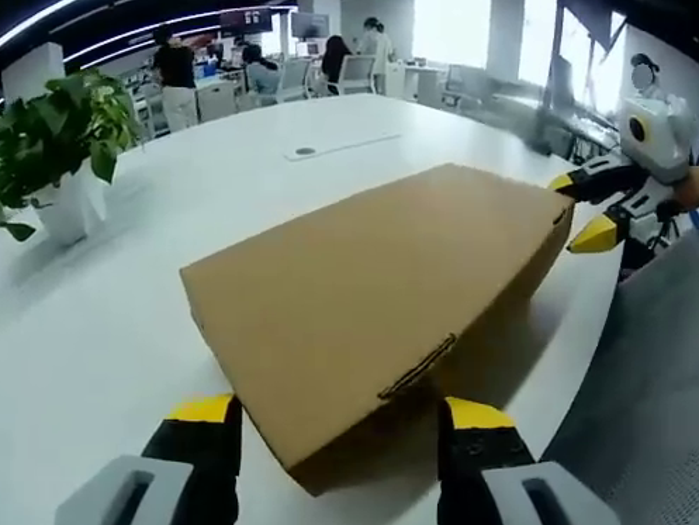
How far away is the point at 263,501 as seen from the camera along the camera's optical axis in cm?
14.4

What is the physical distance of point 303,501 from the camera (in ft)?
0.483

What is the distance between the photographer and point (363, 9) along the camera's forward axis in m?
4.299

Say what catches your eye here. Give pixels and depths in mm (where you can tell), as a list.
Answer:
- shoe box lid (370,303): 137 mm
- white table (47,318)

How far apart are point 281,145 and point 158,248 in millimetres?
393

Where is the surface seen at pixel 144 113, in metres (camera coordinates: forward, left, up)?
(2.192, 2.070, 1.522)

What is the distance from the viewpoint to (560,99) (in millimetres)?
760

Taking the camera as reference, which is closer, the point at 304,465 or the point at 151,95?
the point at 304,465

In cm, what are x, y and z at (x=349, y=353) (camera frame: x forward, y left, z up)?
(11.4, 0.0, -3.6)

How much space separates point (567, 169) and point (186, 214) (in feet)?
2.997

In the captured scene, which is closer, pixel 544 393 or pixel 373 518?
pixel 373 518

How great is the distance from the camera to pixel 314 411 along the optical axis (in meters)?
0.094

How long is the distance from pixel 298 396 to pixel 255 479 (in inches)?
4.91

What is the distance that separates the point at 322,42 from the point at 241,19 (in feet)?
3.914

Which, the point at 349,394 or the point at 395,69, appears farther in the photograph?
the point at 395,69

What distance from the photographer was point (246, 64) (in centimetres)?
224.9

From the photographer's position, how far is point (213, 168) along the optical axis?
54.7 cm

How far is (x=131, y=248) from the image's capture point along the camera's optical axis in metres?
0.345
